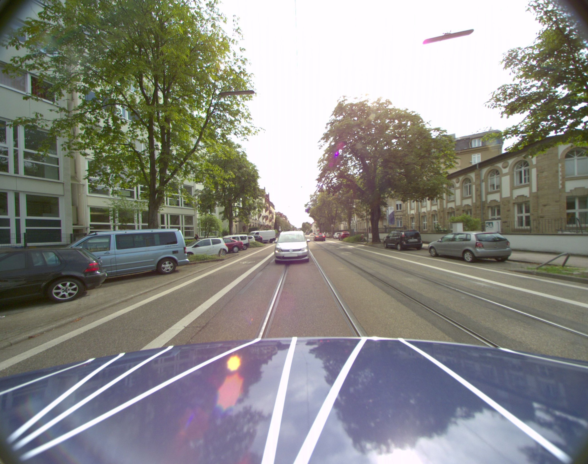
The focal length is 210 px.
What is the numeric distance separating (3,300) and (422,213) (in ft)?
124

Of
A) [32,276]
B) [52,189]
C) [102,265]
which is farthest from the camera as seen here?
[52,189]

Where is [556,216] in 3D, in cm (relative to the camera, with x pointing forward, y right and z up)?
(1535, 1941, 129)

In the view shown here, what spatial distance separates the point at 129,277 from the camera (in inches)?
318

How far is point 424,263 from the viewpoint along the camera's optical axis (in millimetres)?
10279

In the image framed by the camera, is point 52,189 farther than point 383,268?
Yes

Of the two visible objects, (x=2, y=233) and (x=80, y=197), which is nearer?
(x=2, y=233)

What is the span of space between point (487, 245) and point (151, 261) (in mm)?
14308

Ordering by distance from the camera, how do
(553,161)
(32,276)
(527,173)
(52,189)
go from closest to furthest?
(32,276)
(52,189)
(553,161)
(527,173)

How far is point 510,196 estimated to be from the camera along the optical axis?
18392 mm

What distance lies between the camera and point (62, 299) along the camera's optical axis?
619 cm

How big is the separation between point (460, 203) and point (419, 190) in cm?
969

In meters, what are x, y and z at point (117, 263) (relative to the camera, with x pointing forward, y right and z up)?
(7.67, -6.61, -1.08)

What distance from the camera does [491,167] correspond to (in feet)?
65.6

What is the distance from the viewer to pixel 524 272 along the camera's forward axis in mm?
7574

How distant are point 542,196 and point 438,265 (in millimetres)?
14417

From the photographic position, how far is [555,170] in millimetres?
15303

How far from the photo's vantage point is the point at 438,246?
37.8 feet

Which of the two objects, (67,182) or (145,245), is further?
(67,182)

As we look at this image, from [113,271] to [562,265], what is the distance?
17.3m

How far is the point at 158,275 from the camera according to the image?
28.2 feet

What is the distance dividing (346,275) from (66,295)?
8.18 meters

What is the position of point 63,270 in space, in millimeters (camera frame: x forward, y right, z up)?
(5366, -6020, -935)
